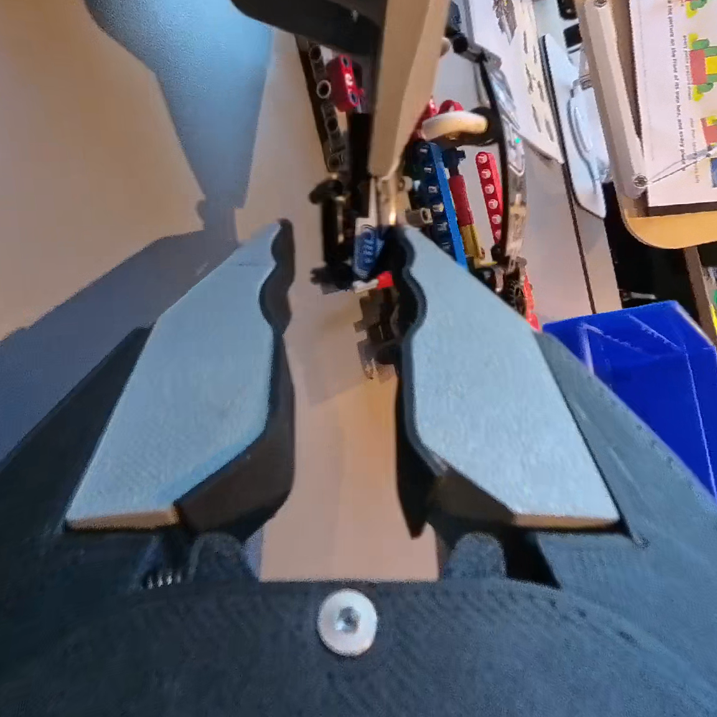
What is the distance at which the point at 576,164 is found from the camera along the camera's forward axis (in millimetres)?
596

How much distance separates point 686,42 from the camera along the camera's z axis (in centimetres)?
47.7

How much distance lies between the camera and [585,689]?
52 millimetres

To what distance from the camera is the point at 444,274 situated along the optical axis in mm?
110

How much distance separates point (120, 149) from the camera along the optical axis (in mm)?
140

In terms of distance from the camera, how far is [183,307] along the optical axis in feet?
0.32

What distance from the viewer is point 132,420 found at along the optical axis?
0.08 metres

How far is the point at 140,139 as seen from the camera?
0.476 ft

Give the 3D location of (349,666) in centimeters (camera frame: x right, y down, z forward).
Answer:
(-0.1, 2.8, 5.3)

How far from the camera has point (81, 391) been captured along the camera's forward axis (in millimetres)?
81
